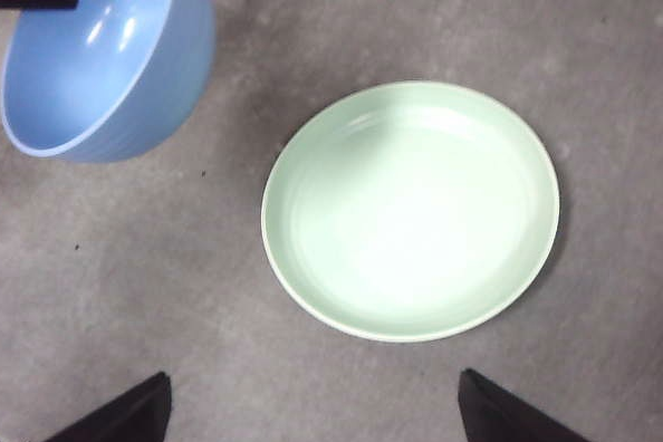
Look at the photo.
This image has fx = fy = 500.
Question: Lateral shift needed to align the end effector with the green plate at (411, 207)? I need it in cm.
Answer: 6.9 centimeters to the right

Question: how far sideways is the blue bowl at (106, 77) from the tool tip
I need it in cm.
Answer: 13.3 centimeters to the left

Question: How far should I advance the hand so its fingertips are level with the blue bowl at (106, 77)? I need it in cm.
Answer: 24.1 centimeters

Question: how far ahead along the gripper direction is the green plate at (411, 207)
I need it in cm.
Answer: 25.0 centimeters

